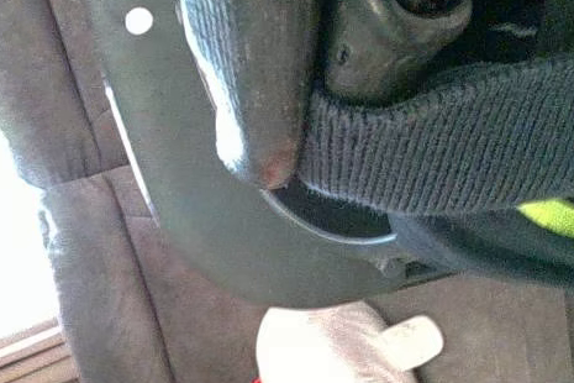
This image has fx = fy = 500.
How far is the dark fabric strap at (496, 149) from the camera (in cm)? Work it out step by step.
Actual size ≈ 2.0 cm
Opposite edges: (484, 67), (505, 206)
Apparent size = sqrt((505 - 484)^2 + (206 - 67)^2) = 141 px
Depth = focal length * actual size / apparent size = 500 * 2.0 / 141 = 7.1 cm
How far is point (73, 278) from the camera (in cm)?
92.3
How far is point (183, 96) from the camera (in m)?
0.380
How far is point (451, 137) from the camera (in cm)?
6.7
